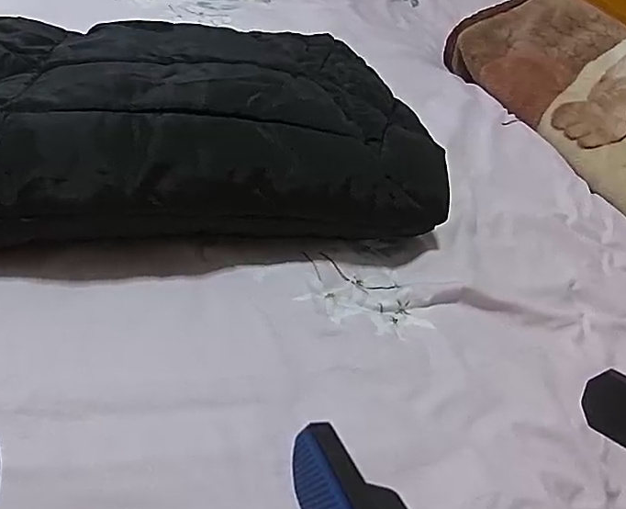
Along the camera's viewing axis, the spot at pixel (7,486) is 24.3 centimetres out.
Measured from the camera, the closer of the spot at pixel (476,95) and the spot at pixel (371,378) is the spot at pixel (371,378).
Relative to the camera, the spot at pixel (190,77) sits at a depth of 42.2 centimetres.
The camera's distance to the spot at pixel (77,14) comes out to 71.5 centimetres.
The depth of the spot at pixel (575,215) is 72.2 centimetres.
